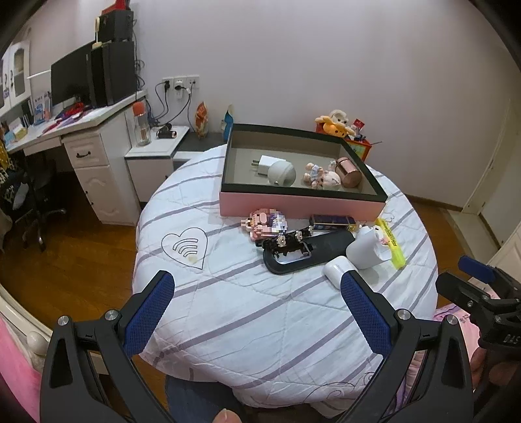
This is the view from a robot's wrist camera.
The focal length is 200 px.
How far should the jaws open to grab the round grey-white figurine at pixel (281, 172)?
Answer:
Best guess: 1.7 inches.
